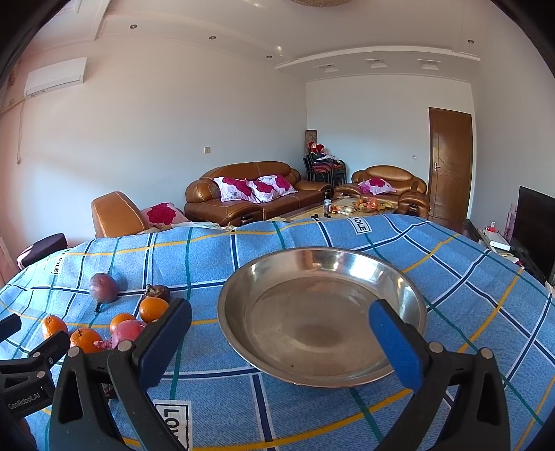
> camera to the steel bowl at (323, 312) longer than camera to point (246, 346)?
Yes.
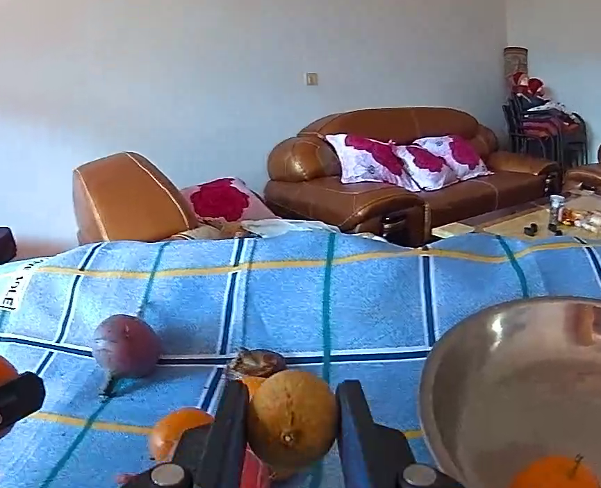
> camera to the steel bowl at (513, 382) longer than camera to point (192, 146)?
No.
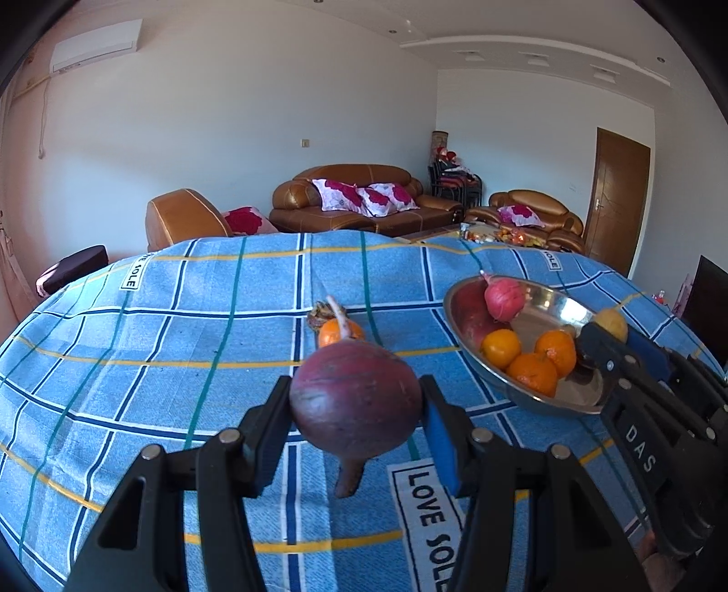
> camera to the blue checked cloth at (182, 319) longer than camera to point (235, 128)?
No.
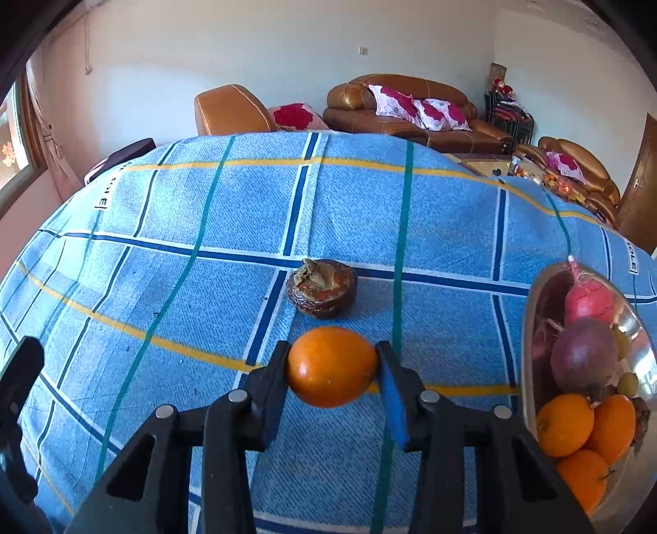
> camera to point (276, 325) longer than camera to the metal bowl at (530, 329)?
Yes.
